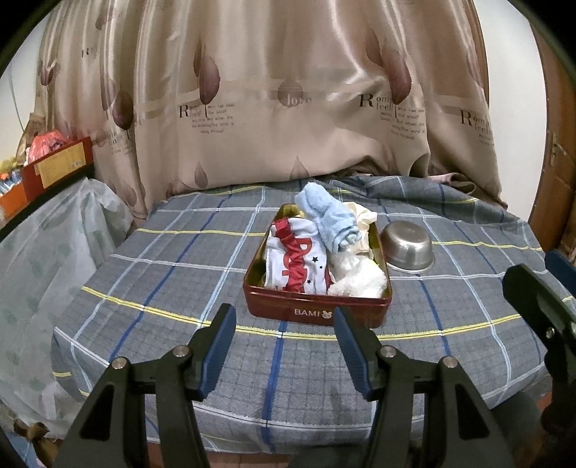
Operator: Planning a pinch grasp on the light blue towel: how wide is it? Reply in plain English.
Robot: The estimated width of the light blue towel is 4.7 cm.
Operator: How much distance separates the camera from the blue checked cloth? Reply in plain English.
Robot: The distance between the lens and the blue checked cloth is 18.5 cm.
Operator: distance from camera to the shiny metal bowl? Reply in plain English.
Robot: The camera sees the shiny metal bowl at a depth of 32.8 cm.
